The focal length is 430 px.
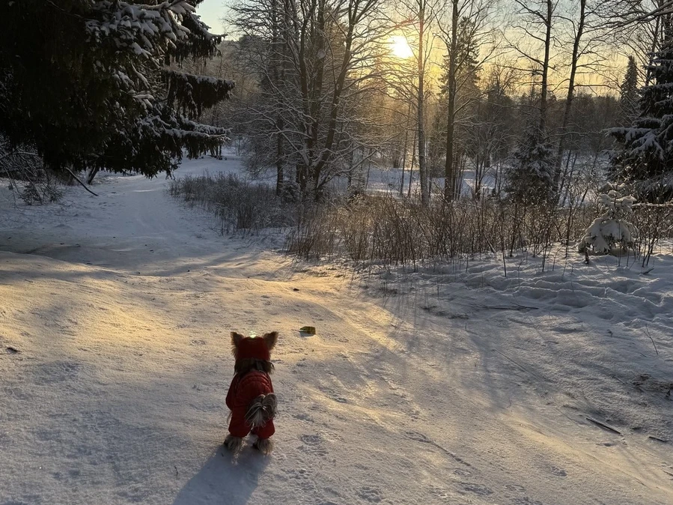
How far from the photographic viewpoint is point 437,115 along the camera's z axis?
29149 millimetres

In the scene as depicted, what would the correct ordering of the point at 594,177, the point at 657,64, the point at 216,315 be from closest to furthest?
the point at 216,315 → the point at 594,177 → the point at 657,64

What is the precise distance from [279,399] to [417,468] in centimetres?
97

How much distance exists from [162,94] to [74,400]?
27.4ft

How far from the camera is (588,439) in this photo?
9.15 feet

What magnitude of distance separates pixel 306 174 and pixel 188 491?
17.0 m

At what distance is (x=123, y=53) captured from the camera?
4591 mm

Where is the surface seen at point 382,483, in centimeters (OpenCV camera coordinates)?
(22, 109, 203)

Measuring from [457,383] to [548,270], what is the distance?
10.0ft

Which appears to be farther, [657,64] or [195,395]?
[657,64]

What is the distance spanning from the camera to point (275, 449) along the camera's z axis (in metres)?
2.19

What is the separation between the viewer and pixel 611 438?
282cm

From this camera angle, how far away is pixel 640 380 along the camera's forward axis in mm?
3410

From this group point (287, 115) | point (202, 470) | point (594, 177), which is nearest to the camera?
point (202, 470)

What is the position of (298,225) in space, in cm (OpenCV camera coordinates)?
(-118, -84, 1315)

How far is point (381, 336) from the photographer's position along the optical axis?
445cm

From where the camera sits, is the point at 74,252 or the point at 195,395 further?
the point at 74,252

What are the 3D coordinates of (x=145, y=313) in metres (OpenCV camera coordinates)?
(-1.92, 0.61, 4.27)

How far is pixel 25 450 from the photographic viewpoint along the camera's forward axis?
191 cm

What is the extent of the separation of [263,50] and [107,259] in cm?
1347

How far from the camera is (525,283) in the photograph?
557 centimetres

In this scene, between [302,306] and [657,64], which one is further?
[657,64]

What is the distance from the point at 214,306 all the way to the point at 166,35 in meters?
3.20
